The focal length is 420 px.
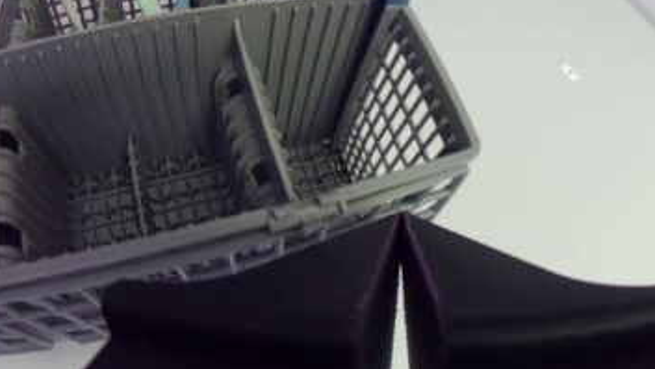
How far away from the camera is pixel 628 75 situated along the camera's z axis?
1.154 ft

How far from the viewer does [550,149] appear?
0.285 meters

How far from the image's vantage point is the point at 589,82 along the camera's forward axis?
331mm

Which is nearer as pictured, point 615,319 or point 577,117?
point 615,319

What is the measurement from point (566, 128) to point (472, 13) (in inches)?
5.31

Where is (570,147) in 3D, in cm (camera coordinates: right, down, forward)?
(18.8, -2.4, 29.0)

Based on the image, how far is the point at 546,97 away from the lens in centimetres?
30.9

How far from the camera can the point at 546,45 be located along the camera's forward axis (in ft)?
1.118

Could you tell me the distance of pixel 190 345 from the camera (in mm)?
46

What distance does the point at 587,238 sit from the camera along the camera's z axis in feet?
0.837

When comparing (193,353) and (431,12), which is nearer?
(193,353)

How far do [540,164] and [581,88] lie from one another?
115 mm

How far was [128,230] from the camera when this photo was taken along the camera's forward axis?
20.9cm

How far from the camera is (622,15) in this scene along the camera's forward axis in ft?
1.345

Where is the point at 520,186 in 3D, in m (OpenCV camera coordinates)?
(0.129, 0.004, 0.265)

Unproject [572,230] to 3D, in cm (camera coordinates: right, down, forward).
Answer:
(16.6, 3.8, 25.6)

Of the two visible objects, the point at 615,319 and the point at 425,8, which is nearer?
the point at 615,319

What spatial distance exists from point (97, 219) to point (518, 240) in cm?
24.9

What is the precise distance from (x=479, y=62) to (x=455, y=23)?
0.045 meters

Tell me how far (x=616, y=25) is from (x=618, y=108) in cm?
16.0

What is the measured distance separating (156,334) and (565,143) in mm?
322
